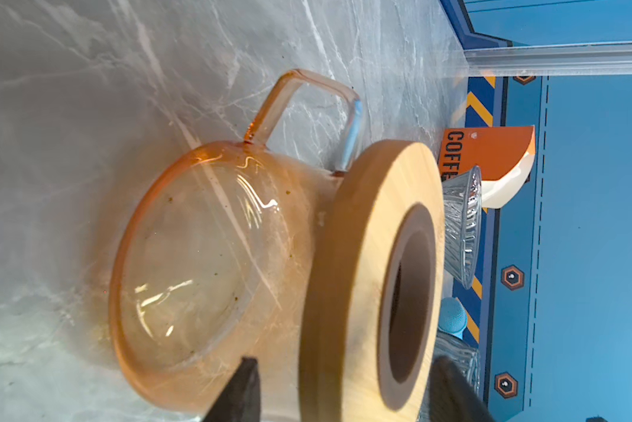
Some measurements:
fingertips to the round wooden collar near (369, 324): 13 millimeters
